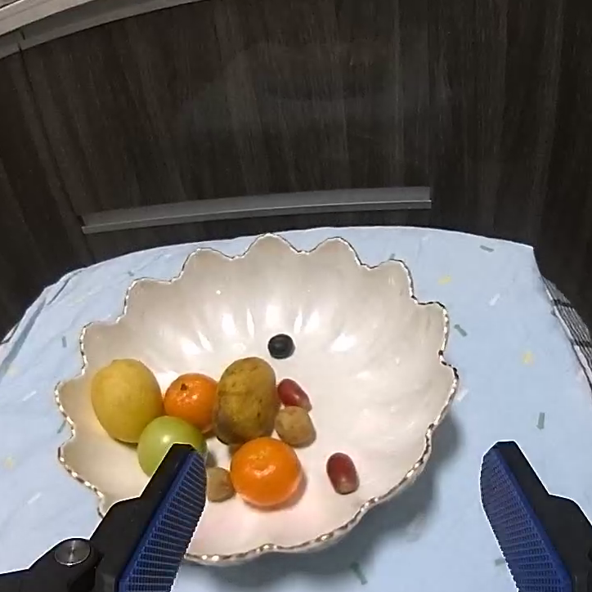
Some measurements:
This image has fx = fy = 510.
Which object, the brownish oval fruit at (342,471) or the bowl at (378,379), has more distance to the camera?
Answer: the bowl
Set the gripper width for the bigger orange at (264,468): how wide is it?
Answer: approx. 4.5 cm
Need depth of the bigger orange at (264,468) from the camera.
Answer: approx. 30.0 cm
